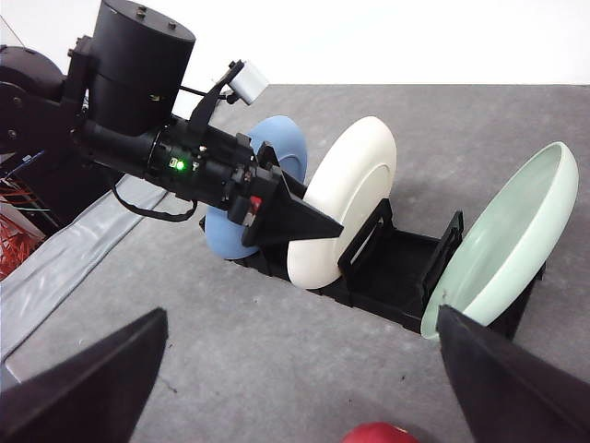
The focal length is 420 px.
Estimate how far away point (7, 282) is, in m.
0.787
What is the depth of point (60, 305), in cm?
68.4
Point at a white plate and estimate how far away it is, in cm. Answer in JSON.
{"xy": [353, 177], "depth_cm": 38.6}
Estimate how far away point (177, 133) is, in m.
0.327
